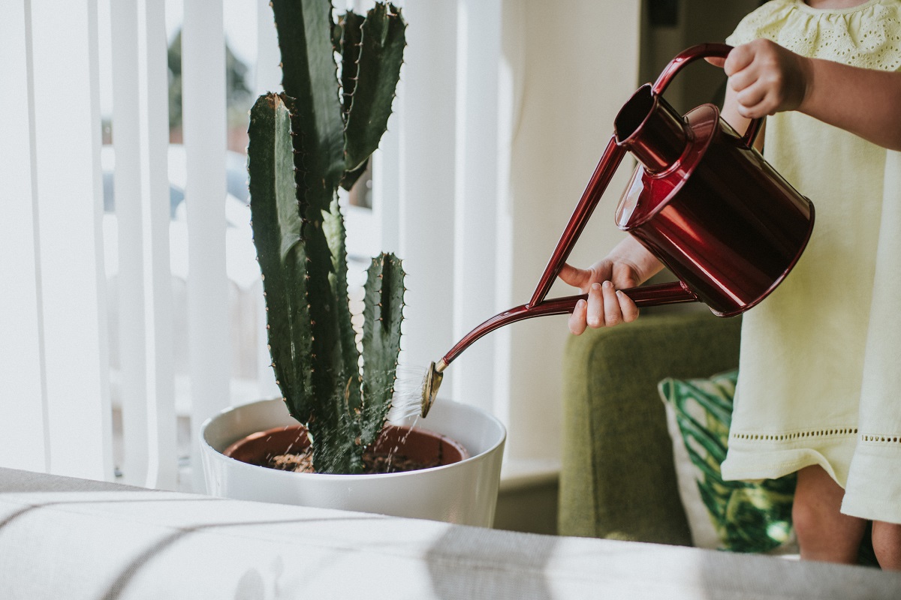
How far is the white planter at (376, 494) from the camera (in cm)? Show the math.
Opposite edges: (199, 433), (501, 467)
Actual size ≈ 26.7 cm
Size in pixels = √((501 − 199)² + (467 − 433)²) = 304 px
Focal length ≈ 660 px
Depth = focal length × actual size / size in pixels = 660 × 26.7 / 304 = 58.0 cm
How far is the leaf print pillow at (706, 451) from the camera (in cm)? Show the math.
Opposite edges: (717, 373), (752, 552)
Actual size ≈ 31.0 cm
Size in pixels = √((752 − 717)² + (552 − 373)²) = 182 px
Depth = focal length × actual size / size in pixels = 660 × 31.0 / 182 = 112.4 cm
